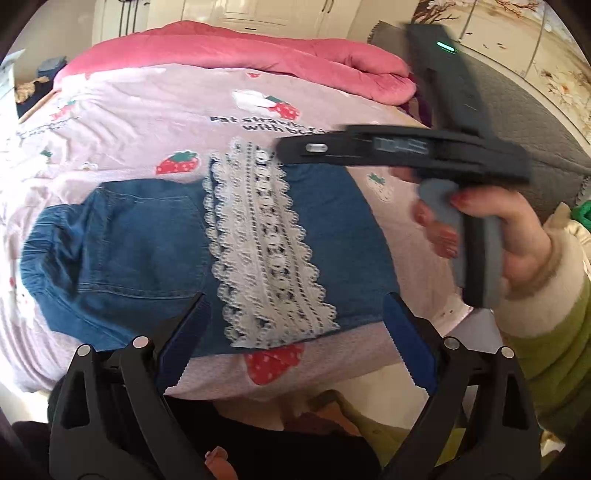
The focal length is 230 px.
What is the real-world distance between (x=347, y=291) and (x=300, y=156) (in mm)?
127

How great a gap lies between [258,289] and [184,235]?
8.2 centimetres

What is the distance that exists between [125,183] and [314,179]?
0.210 metres

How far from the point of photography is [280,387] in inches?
6.69

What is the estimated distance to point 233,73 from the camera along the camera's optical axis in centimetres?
51.6

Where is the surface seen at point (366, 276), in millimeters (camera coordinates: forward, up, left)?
(217, -40, -71)

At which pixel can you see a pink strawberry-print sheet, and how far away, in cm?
(148, 122), 30.3 cm

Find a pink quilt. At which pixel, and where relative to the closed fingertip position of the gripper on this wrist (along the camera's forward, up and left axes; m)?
(236, 52), offset (0.402, 0.622, 0.185)

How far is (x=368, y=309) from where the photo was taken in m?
0.197

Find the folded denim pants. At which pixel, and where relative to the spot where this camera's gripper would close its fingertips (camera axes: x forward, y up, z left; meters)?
[148,251], offset (0.028, 0.022, 0.120)

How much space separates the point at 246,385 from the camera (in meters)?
0.159

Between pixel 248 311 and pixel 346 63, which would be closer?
pixel 248 311

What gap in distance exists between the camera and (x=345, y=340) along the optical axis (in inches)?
7.84

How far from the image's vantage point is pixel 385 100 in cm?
84.3

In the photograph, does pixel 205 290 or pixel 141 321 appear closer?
pixel 141 321

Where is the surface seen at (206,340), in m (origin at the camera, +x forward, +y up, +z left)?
(0.147, -0.078, 0.066)

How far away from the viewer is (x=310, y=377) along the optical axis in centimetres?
18.1

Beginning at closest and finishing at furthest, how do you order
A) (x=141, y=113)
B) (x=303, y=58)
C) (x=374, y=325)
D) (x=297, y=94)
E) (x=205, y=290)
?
(x=205, y=290)
(x=374, y=325)
(x=141, y=113)
(x=297, y=94)
(x=303, y=58)

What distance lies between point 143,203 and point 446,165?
0.231m

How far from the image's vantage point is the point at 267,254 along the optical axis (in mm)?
190
